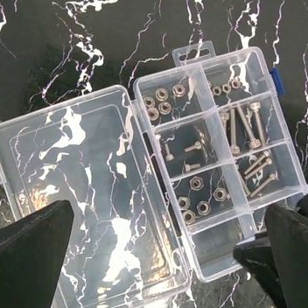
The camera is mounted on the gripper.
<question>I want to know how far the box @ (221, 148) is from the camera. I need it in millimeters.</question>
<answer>338 millimeters</answer>
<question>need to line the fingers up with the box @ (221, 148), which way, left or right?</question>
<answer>right</answer>
